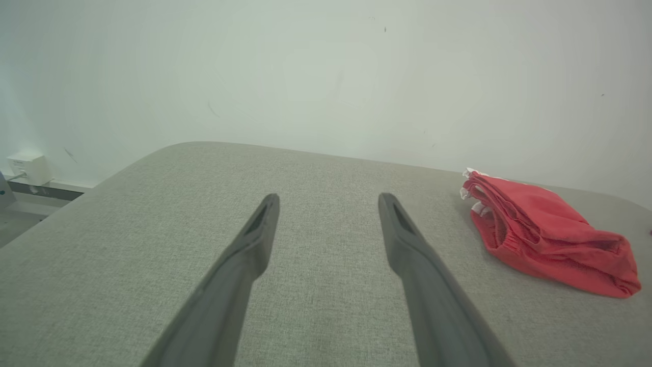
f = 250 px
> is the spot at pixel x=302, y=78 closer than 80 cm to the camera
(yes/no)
Yes
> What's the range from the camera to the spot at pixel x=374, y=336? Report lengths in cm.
About 19.3 cm
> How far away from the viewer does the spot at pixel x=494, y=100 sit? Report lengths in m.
About 0.595 m
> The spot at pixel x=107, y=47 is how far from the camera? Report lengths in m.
About 0.563 m
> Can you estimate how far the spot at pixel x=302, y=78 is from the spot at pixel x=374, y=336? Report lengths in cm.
About 56.5 cm
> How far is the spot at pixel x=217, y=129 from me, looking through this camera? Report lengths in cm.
About 65.9 cm
